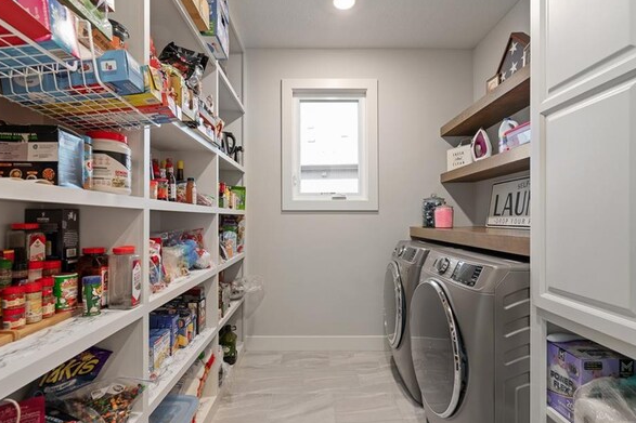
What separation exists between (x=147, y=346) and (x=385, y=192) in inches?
81.1

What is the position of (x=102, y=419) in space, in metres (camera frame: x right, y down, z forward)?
(-0.58, 0.56, 0.83)

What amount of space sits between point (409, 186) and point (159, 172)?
192cm

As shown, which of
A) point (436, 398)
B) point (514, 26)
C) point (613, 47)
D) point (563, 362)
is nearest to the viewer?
point (613, 47)

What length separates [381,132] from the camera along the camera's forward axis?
105 inches

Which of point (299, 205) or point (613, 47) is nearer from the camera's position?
point (613, 47)

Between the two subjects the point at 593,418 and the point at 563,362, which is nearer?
the point at 593,418

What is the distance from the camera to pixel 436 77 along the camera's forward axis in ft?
8.72

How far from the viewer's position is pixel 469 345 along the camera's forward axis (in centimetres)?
114

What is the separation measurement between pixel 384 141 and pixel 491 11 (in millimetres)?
1097

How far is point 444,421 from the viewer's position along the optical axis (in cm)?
131

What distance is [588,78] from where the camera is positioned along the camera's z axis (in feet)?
2.90

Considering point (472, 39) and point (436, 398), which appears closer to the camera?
point (436, 398)

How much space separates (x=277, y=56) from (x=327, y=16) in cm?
58

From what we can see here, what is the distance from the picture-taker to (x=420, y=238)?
240 cm

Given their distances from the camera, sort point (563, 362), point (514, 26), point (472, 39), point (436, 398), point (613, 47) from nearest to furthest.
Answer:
point (613, 47), point (563, 362), point (436, 398), point (514, 26), point (472, 39)

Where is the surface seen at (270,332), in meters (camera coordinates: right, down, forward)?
(-0.40, 1.01, 2.61)

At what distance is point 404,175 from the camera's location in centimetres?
265

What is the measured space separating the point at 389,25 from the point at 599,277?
213 centimetres

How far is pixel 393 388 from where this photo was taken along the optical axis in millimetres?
2006

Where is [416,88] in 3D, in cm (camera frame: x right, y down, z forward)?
(82, -102, 266)

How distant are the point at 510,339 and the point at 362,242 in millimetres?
1571

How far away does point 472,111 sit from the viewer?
6.90 ft
